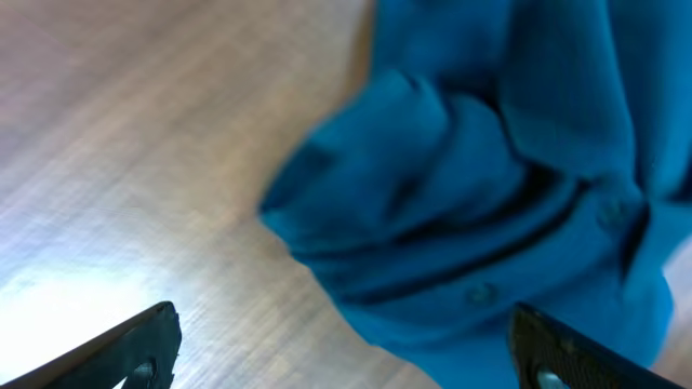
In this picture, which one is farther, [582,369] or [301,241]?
[301,241]

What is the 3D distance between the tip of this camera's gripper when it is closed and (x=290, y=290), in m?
0.113

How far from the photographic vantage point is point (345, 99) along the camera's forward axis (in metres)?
0.205

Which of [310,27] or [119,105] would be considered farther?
[310,27]

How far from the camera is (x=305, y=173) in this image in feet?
0.613

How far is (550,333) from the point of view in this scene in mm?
76

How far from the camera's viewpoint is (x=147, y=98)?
181 millimetres

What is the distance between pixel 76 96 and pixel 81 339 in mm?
124

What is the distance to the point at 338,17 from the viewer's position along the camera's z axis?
20.3 centimetres

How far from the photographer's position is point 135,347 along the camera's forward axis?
0.248 ft

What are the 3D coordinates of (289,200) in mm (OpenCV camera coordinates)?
(-31, 3, 187)

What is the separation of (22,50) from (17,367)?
6.11 inches

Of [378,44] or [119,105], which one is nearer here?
[119,105]

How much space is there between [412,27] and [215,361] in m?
0.219

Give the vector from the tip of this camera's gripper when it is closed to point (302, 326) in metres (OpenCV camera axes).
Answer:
(-0.025, 0.043, 0.109)

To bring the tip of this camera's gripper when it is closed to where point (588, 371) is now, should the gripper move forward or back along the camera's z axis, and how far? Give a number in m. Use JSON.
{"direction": "back", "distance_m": 0.031}

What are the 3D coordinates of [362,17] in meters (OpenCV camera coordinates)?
(0.009, -0.105, 0.207)

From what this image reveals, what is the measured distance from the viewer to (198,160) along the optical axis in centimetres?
18.8

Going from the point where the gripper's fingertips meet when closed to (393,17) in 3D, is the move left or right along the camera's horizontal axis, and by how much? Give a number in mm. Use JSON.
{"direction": "right", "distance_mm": 27}

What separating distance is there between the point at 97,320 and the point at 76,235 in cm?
4.5

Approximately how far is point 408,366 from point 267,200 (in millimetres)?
137

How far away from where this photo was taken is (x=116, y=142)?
0.179m

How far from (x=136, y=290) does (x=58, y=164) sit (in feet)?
0.242

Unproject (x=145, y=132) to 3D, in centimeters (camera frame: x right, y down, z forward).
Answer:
(-10.5, -3.3, 18.2)

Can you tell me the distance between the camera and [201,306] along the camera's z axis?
0.191m
